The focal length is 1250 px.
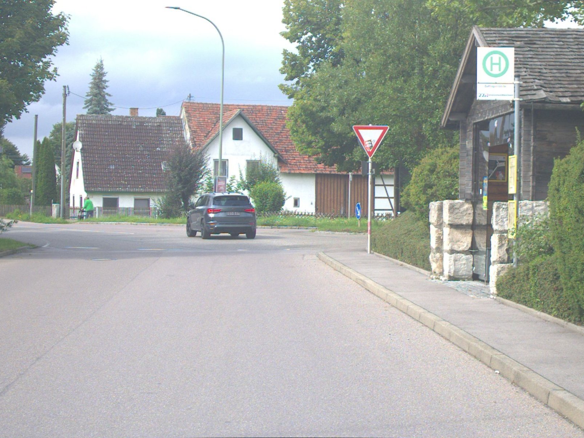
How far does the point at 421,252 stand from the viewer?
23855 millimetres

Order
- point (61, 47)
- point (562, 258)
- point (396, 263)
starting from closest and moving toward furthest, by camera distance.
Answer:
point (562, 258), point (396, 263), point (61, 47)

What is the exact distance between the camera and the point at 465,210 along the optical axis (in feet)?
66.8

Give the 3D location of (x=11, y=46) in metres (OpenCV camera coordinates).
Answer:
(-6.90, -4.22, 30.73)

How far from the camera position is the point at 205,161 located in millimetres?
68276

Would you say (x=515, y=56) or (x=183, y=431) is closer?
(x=183, y=431)

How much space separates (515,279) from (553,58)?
3.54m

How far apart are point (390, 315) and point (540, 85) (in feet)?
12.0

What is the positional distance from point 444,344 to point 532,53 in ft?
20.7

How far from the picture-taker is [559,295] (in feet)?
44.6

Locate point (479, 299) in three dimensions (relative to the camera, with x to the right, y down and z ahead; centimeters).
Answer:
(250, 107, 1663)

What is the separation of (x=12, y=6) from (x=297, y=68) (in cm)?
1814

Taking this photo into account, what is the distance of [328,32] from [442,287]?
29.4 meters

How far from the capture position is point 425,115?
29483mm

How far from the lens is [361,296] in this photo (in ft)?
62.7

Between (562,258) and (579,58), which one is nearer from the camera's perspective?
(562,258)

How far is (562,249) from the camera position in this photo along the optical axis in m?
14.7

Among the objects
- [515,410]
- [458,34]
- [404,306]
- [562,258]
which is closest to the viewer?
[515,410]

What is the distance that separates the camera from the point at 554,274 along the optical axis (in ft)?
45.2

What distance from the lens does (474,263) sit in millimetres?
20325

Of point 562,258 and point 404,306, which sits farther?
point 404,306

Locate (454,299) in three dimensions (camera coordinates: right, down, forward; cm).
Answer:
(217, 107, 1670)

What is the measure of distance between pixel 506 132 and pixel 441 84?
340 inches
